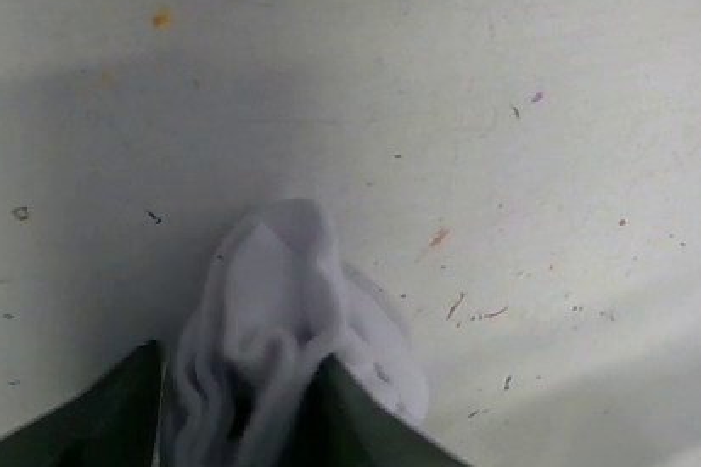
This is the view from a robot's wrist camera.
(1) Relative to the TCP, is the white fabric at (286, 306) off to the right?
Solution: yes
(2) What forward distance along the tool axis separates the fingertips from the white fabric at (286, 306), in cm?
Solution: 0.9
